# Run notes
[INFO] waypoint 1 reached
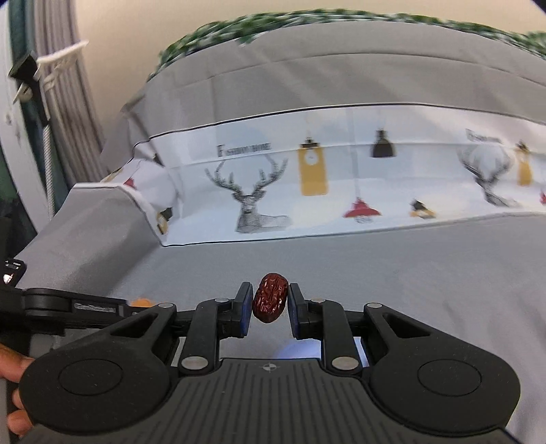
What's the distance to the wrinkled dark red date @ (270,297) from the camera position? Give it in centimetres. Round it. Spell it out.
Thirteen centimetres

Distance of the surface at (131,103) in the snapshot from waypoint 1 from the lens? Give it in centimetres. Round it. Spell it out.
Fifty-nine centimetres

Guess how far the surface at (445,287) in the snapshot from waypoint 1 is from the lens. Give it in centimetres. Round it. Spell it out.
Thirty-two centimetres

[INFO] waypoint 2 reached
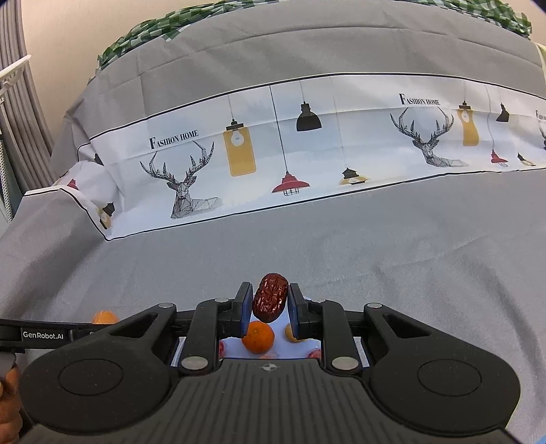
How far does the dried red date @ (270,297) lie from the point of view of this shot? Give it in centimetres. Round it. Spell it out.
Thirteen centimetres

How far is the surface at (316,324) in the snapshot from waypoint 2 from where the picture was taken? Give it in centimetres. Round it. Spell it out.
Nine centimetres

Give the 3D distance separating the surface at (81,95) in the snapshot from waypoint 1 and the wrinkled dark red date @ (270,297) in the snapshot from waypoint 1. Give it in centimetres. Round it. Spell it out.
One hundred ten centimetres

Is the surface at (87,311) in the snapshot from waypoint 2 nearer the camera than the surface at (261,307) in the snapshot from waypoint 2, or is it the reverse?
The surface at (261,307) in the snapshot from waypoint 2

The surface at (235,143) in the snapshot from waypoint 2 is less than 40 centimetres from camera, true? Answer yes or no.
No

